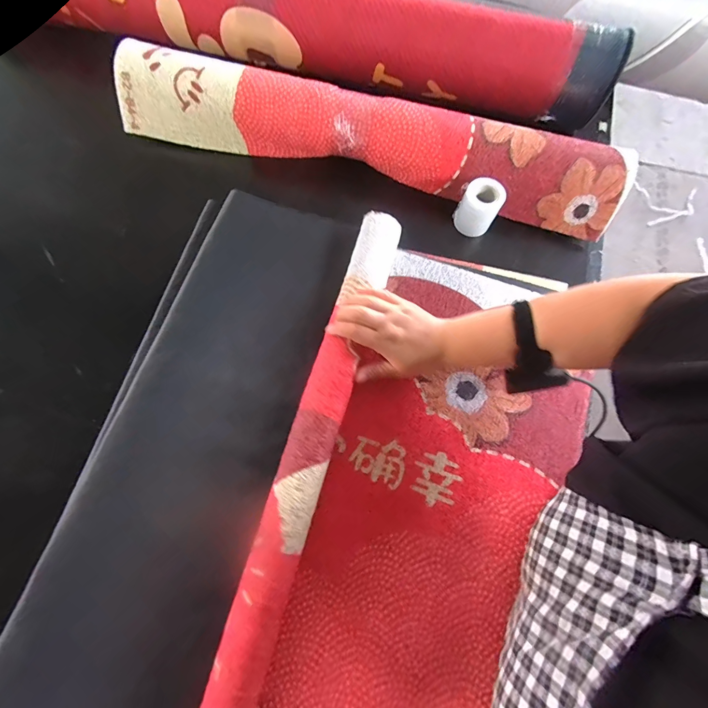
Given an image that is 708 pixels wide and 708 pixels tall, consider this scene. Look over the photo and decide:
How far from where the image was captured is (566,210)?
0.52 meters

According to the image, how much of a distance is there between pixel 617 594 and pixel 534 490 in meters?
0.24

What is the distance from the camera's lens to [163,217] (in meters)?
0.65

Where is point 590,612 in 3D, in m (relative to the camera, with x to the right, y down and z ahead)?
(0.145, 0.158, 0.211)

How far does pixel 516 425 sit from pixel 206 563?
1.356 ft

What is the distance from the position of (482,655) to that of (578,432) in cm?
28.2

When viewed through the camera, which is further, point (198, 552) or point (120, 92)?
point (120, 92)

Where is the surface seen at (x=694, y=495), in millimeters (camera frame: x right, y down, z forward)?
(189, 79, 191)

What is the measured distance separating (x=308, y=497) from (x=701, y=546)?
0.31 m

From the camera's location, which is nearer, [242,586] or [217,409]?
[242,586]

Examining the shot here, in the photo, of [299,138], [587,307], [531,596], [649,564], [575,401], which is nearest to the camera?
[649,564]

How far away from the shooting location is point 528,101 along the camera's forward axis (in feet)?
1.90

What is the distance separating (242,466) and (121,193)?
0.55m

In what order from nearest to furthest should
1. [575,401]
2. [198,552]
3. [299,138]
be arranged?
1. [198,552]
2. [575,401]
3. [299,138]

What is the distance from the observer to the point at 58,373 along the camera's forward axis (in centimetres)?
48.8

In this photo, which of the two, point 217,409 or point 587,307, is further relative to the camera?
point 217,409

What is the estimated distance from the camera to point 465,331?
0.40 m

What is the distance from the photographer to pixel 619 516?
214mm

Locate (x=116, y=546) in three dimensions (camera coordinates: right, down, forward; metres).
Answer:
(-0.264, 0.215, 0.383)

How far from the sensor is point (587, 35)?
510 mm

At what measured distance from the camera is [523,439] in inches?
17.44

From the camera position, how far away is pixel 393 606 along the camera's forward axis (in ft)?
1.29

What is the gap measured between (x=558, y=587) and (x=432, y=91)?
70.6 cm
